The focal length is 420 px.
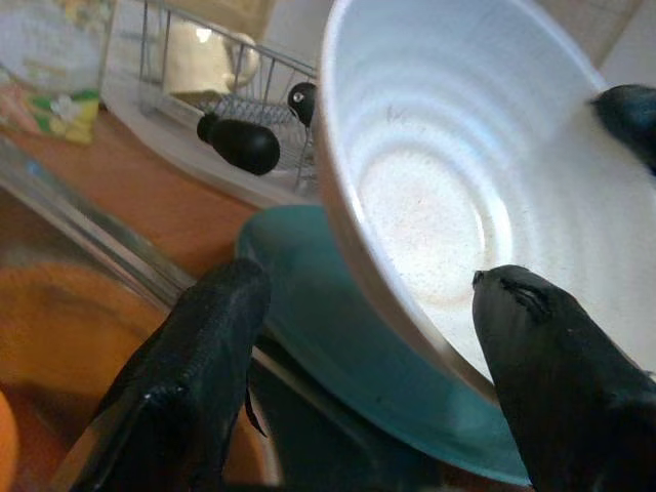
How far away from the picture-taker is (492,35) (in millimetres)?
174

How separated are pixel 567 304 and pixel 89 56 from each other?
370 millimetres

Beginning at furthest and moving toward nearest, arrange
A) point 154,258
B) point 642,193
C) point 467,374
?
point 154,258 > point 642,193 > point 467,374

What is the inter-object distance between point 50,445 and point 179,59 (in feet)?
1.221

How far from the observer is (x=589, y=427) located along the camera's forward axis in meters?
0.060

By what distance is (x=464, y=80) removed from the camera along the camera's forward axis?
182 mm

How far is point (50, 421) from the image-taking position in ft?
0.872

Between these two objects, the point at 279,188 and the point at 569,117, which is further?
the point at 279,188

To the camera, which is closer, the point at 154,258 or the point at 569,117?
the point at 569,117

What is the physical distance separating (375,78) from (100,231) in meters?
0.191

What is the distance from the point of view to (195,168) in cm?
36.7

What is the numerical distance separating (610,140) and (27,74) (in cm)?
37.6

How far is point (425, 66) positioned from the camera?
171 millimetres

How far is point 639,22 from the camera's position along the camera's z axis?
59.9cm

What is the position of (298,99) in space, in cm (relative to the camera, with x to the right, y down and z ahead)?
(-4.3, -21.2, 59.5)

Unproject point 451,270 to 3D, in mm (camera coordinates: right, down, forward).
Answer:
(51, 10, 170)

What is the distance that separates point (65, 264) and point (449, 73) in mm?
231

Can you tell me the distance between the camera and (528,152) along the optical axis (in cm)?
19.2

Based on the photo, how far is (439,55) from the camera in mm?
171

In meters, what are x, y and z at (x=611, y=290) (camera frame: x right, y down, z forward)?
(0.120, 0.019, 0.174)

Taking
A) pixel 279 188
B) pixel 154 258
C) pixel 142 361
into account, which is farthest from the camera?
pixel 279 188

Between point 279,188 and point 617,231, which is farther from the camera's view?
point 279,188

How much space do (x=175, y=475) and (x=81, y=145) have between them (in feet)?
1.188
